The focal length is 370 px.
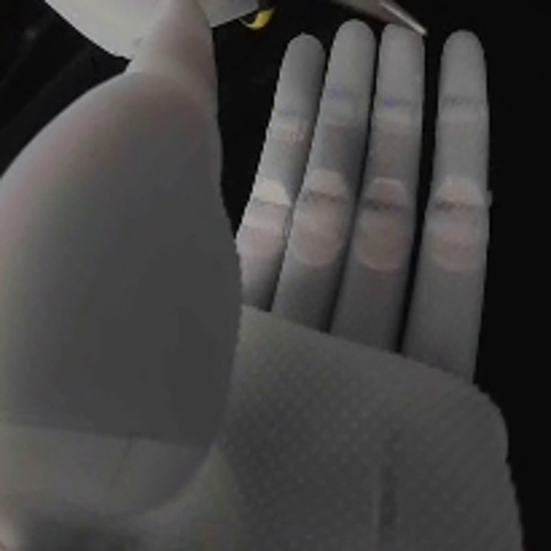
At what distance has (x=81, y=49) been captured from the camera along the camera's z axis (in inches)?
29.83

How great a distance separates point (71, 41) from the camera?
792mm

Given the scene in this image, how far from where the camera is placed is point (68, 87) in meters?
0.739

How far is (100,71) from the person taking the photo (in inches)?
27.58

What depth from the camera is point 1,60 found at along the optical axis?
34.63 inches

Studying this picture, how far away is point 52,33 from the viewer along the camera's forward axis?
2.790ft
